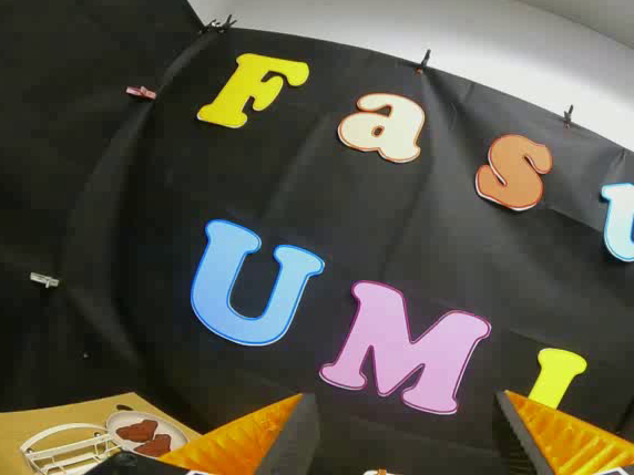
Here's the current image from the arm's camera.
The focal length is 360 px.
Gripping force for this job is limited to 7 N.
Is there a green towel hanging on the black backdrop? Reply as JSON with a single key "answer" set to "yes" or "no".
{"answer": "no"}
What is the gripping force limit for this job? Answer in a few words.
7 N
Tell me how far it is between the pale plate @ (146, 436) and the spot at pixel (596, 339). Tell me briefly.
roughly 117.8 cm
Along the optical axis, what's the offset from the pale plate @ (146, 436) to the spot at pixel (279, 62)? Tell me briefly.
by 44.8 cm
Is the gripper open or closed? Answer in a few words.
It is open.
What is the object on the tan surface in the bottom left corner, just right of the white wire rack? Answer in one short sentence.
It is a pale plate with brown pieces on it.
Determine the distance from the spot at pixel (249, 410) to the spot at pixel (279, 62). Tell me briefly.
About 120.4 cm apart.
